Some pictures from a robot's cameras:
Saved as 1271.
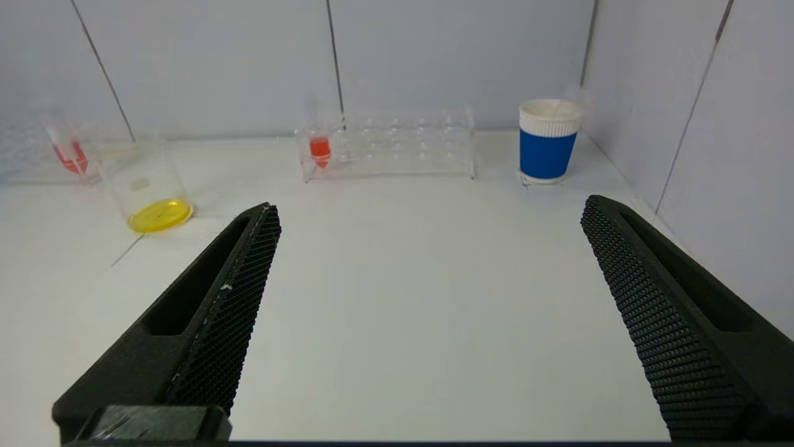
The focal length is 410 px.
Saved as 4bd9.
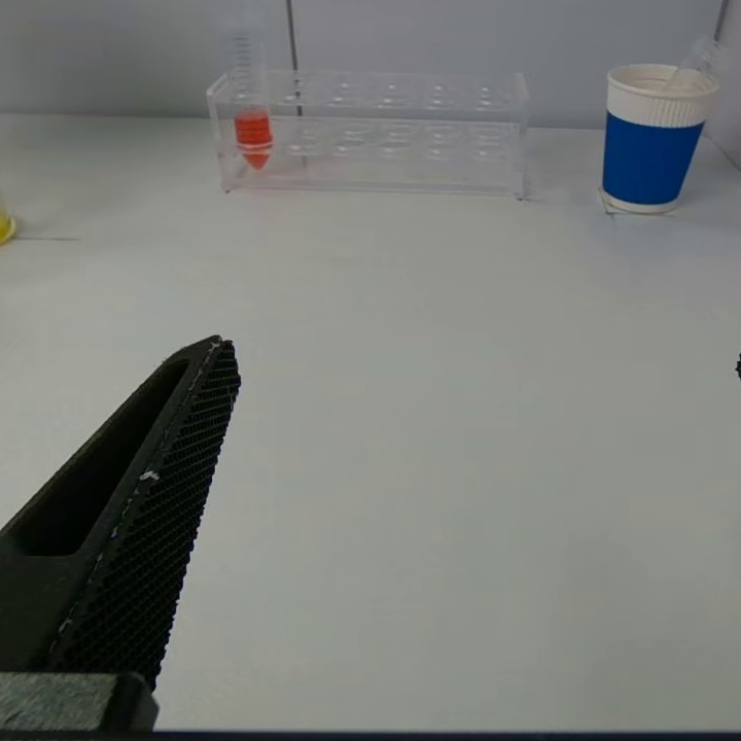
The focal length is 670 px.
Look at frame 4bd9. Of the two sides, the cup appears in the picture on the right.
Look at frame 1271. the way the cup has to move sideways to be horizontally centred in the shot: left.
